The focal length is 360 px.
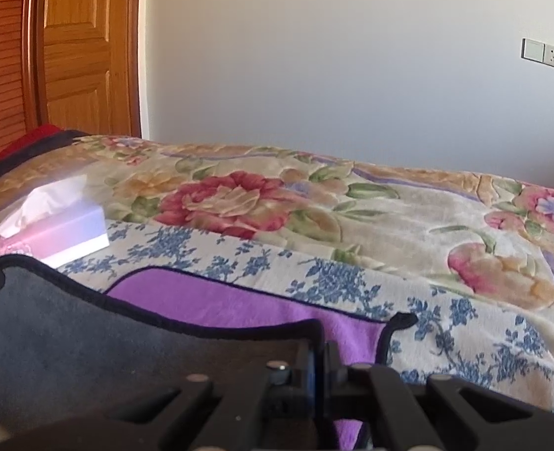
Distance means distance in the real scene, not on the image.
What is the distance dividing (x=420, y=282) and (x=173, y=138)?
1.65m

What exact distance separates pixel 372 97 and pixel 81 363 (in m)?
1.34

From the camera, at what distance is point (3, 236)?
1.087 feet

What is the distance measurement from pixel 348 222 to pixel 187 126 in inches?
55.14

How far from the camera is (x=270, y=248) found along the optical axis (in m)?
0.39

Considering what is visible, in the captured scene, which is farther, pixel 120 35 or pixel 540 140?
pixel 120 35

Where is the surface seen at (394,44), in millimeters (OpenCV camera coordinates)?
(407, -672, 1176)

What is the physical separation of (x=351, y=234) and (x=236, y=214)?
17.5 cm

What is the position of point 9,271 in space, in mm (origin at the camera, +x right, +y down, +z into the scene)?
(-176, 24, 192)

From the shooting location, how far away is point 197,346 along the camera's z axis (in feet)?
0.53

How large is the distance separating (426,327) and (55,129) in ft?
3.26

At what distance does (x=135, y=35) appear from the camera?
1.55 m

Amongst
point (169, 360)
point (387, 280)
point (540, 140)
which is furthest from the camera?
point (540, 140)

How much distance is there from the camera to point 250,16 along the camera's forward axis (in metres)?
1.36

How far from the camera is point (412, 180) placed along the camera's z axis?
0.63 meters

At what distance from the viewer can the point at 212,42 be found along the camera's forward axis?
58.09 inches

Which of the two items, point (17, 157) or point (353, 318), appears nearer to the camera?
point (353, 318)

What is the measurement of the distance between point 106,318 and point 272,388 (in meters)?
0.13

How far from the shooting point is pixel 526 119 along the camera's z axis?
41.39 inches

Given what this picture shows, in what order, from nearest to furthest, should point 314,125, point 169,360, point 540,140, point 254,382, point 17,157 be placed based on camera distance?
point 254,382, point 169,360, point 17,157, point 540,140, point 314,125

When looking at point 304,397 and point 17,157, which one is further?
point 17,157

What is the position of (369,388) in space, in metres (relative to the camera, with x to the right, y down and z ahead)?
(0.023, 0.040, 0.083)

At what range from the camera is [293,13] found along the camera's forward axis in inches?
50.49
